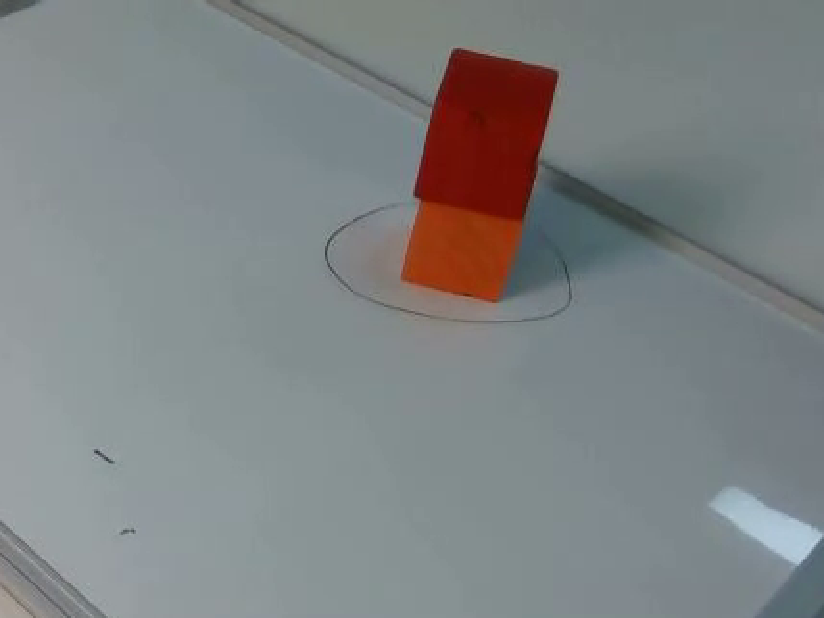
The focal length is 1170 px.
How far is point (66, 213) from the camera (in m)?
0.619
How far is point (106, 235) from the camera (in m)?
0.610
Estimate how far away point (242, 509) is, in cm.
49.3
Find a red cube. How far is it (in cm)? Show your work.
Position in the image: (486, 127)
Endpoints: (469, 209), (502, 61)
Apparent size = √((502 − 469)² + (209 − 61)²) = 152 px
Real size ≈ 6.7 cm
Depth = focal length × real size / apparent size = 1170 × 6.7 / 152 = 51.6 cm
